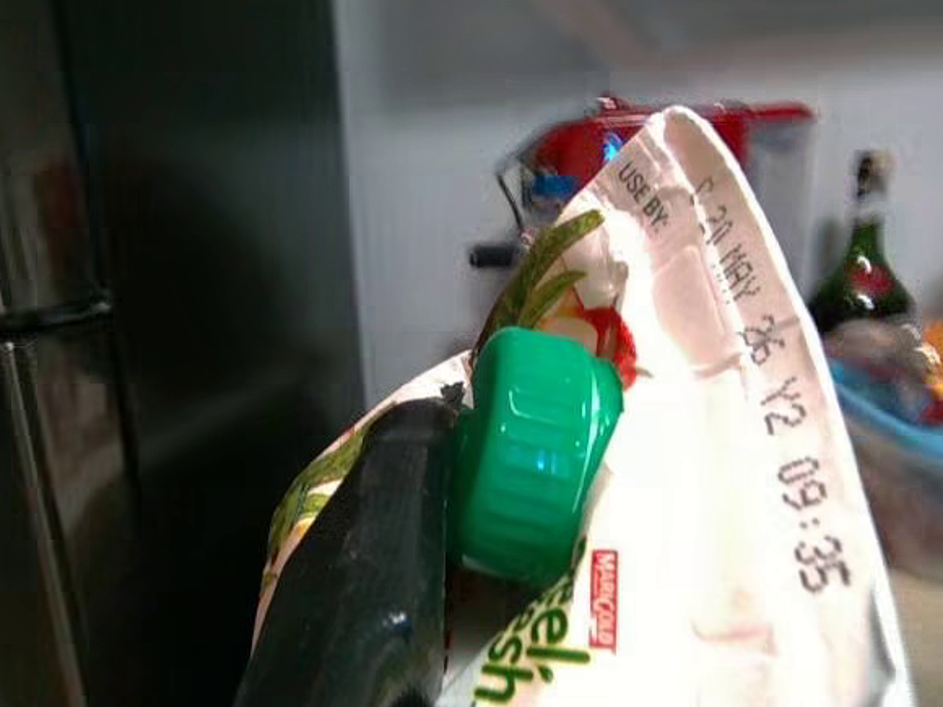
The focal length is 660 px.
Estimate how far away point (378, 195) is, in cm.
80.6
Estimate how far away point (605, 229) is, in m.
0.103
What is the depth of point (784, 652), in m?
0.062
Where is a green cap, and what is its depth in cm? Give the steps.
Pixel: (535, 434)
Opposite edges: (487, 572), (565, 339)
Apparent size = √((565 − 487)² + (572 − 339)²) = 246 px
Real size ≈ 2.8 cm
Depth = focal length × real size ÷ apparent size = 660 × 2.8 ÷ 246 = 7.5 cm
